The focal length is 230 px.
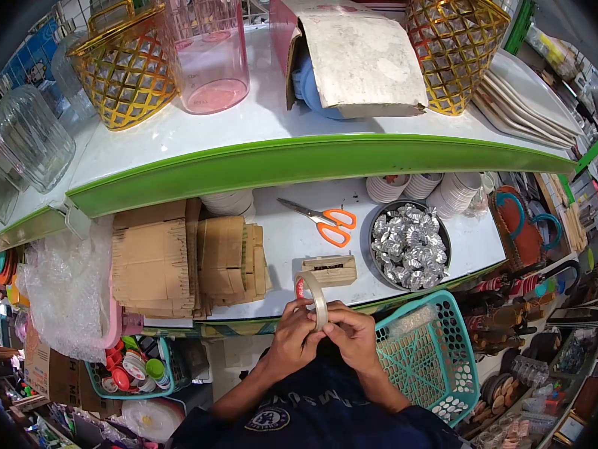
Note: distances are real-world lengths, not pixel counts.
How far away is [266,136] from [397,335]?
0.626 metres

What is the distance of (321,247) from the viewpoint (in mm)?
494

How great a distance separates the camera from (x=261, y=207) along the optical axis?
1.703ft

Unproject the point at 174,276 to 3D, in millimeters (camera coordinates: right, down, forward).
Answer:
(-191, 80, 308)

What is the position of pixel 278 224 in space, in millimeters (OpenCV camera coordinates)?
(-46, -1, 509)

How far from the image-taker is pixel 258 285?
40.0 centimetres

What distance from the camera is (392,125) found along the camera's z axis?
0.163 meters

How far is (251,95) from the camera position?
6.88 inches

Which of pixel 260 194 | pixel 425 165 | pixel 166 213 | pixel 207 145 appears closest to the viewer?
pixel 207 145

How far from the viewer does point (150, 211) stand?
333 millimetres

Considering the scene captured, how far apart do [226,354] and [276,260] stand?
3.815ft

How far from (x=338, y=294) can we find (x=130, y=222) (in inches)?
16.79

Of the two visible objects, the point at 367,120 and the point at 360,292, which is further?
the point at 360,292

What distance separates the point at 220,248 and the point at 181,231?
75mm

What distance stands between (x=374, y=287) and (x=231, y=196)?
34.5 centimetres

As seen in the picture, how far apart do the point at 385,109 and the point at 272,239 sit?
40.6 cm

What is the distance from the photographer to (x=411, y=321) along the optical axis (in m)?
0.563

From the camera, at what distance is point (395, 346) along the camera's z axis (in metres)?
0.588

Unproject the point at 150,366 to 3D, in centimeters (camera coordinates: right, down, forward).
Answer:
(-53.2, 51.1, 57.3)

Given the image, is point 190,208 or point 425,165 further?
point 190,208

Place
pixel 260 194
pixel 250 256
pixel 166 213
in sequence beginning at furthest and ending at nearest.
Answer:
pixel 260 194 > pixel 250 256 > pixel 166 213

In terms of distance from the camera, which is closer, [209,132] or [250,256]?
[209,132]

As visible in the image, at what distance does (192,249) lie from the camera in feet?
1.136
